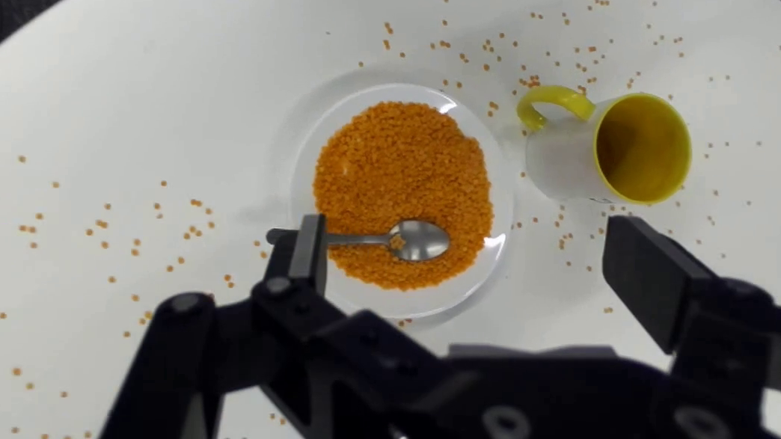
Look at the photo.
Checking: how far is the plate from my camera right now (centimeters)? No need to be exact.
41cm
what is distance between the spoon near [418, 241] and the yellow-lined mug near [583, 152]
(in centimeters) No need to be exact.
14cm
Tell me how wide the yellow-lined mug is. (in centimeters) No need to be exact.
8cm
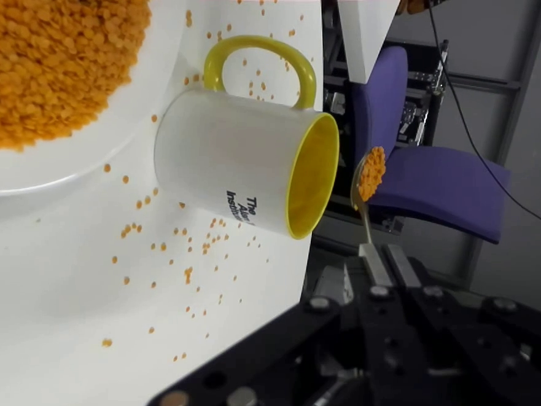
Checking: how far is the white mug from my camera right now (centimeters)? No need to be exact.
24cm
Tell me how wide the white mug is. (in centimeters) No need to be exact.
11cm
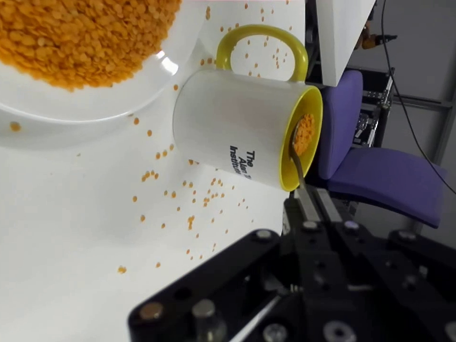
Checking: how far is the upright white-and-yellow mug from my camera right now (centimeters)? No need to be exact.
23cm
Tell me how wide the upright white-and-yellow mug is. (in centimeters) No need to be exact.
11cm
